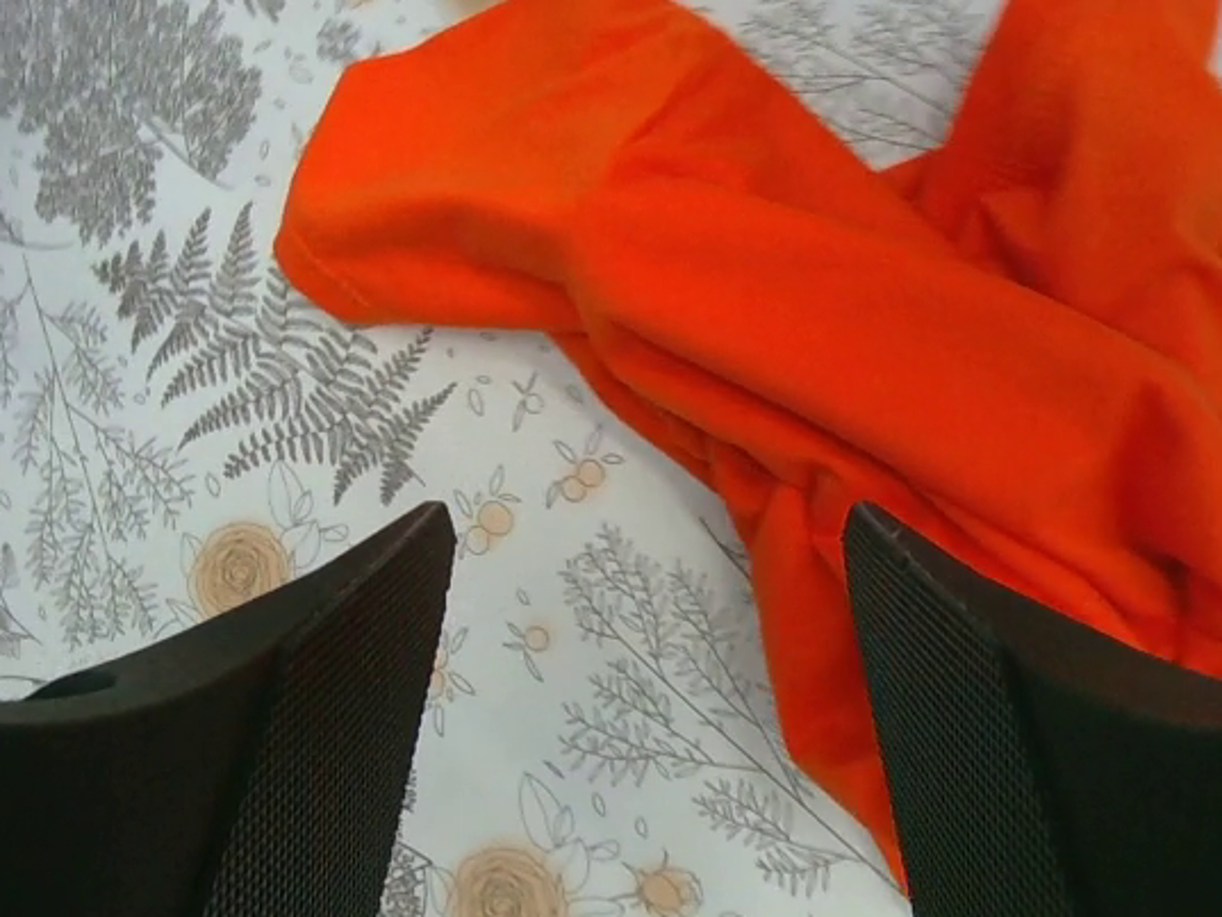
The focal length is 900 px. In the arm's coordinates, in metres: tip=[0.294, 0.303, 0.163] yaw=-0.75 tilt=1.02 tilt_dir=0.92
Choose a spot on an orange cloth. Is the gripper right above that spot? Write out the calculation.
Orange cloth: pixel (1020, 337)
Where the gripper would land: (727, 526)
Error right in the picture: about 0.079 m
Error up in the picture: about 0.046 m
Picture right, in the arm's axes = (cos(yaw), sin(yaw)) = (cos(-0.75), sin(-0.75)) = (0.732, -0.682)
Picture up, in the arm's axes = (-sin(yaw), cos(yaw)) = (0.682, 0.732)
Move = error right * picture right + error up * picture up = 0.079 * (0.732, -0.682) + 0.046 * (0.682, 0.732) = (0.089, -0.020) m
Goal = tip + move = (0.294, 0.303) + (0.089, -0.020) = (0.383, 0.283) m
Length of the move = sqrt(0.089^2 + (-0.020)^2) = 0.091 m
Lined up (within 0.02 m)? 0.091 >= 0.02, so no
